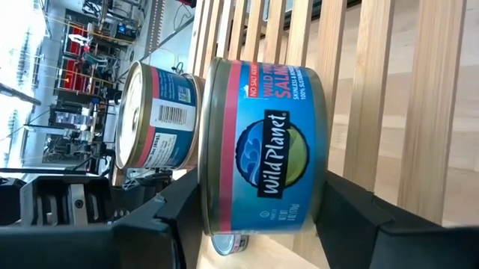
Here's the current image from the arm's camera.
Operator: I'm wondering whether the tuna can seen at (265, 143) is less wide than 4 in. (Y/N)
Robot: Y.
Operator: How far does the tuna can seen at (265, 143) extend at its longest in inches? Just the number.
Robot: 2.6
